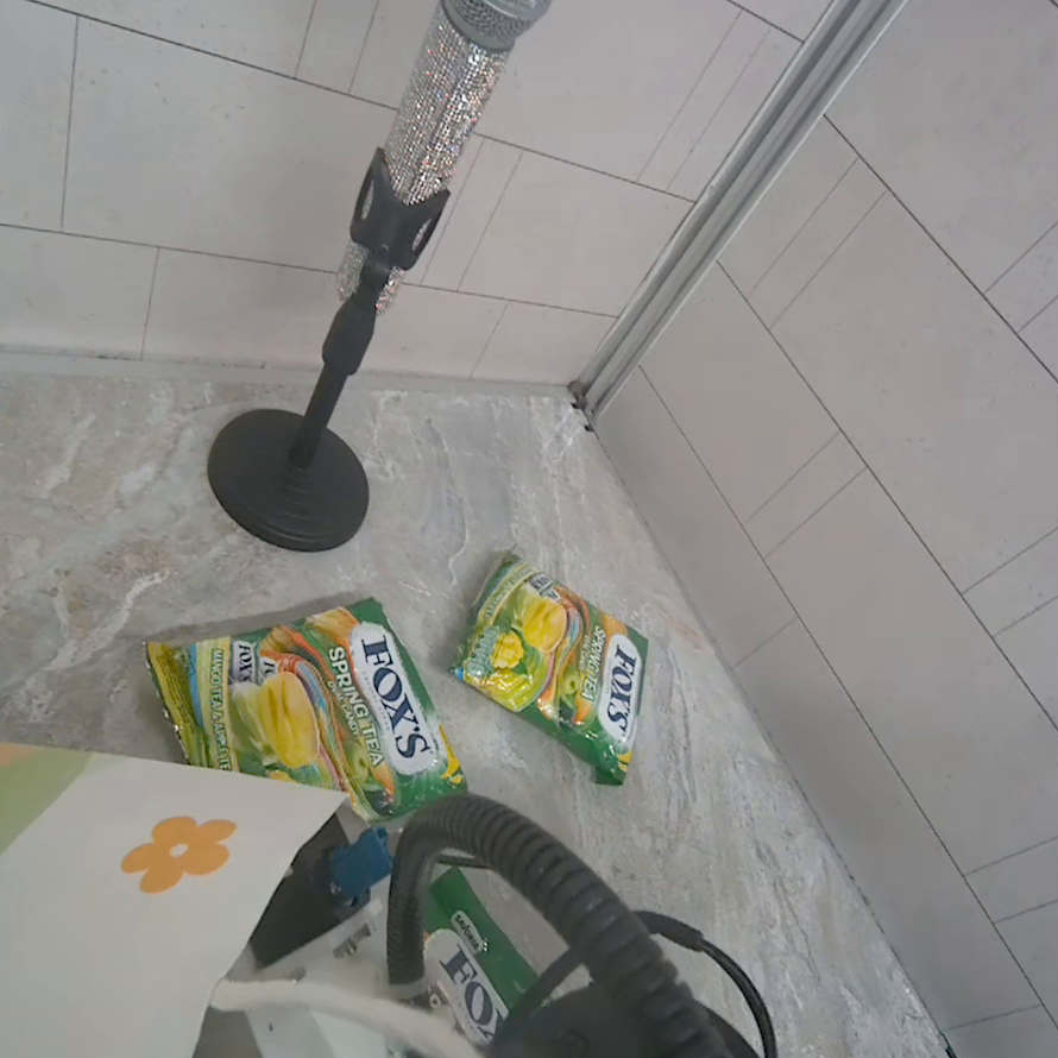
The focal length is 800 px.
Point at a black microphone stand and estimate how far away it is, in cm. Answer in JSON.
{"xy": [281, 468], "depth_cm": 55.2}
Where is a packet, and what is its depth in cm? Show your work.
Pixel: (297, 701)
Endpoints: (183, 748), (429, 698)
Size in pixels = √((429 − 183)² + (748 − 698)²) = 251 px
Physical size ≈ 14.7 cm
Depth = focal length × physical size / size in pixels = 800 × 14.7 / 251 = 46.9 cm
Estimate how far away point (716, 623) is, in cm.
78.2
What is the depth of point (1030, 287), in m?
0.56
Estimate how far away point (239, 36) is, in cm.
44.6
